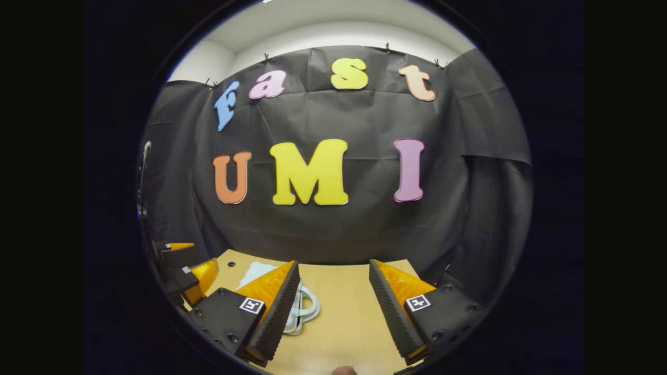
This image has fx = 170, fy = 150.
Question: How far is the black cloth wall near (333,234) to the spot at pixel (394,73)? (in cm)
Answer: About 103.4 centimetres.

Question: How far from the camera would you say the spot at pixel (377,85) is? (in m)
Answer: Close to 0.654 metres.

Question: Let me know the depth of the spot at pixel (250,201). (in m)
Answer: About 0.782 metres from the camera.

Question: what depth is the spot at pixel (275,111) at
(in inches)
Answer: It's roughly 27.0 inches from the lens.

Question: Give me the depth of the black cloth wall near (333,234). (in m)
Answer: 0.744 metres, roughly.

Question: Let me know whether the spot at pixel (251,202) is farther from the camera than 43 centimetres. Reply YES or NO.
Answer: YES.

